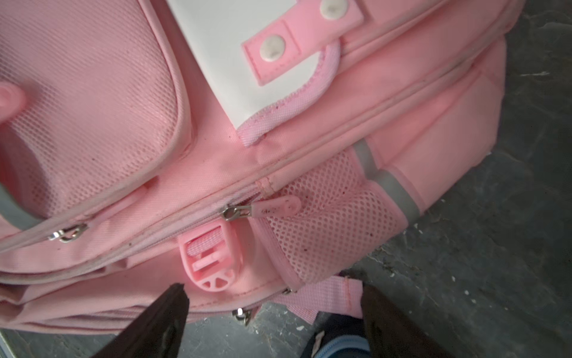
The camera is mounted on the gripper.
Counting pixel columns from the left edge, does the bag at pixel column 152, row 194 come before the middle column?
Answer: yes
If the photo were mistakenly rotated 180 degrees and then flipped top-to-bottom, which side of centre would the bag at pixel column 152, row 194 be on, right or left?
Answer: right
